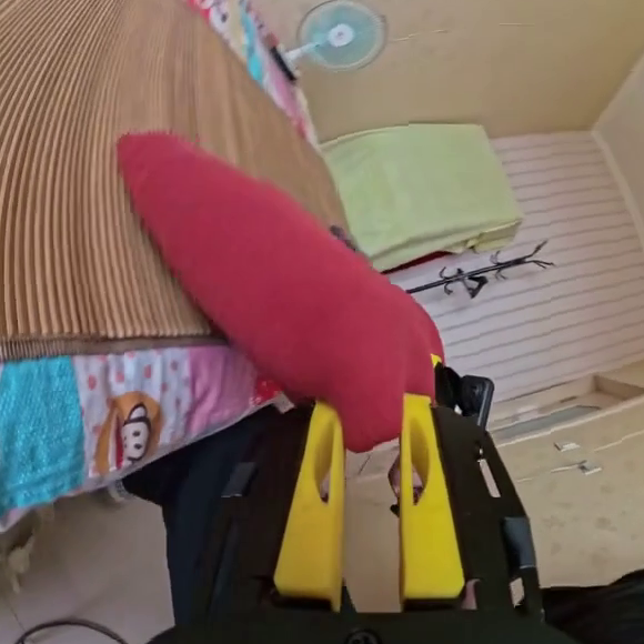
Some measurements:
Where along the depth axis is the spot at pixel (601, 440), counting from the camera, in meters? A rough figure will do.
1.00
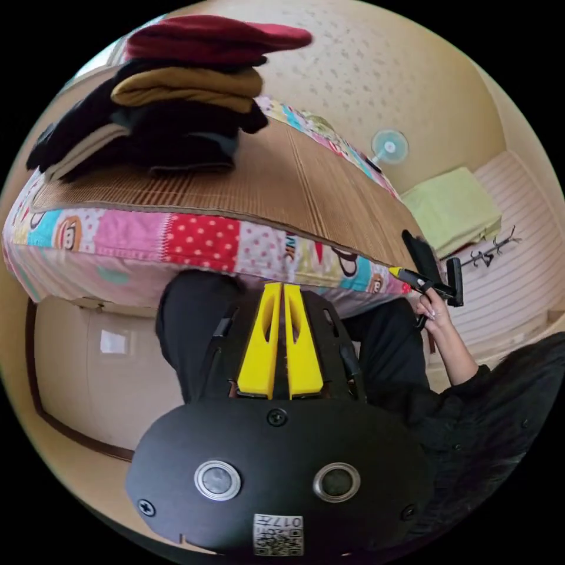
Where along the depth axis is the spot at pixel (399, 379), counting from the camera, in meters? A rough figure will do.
0.35
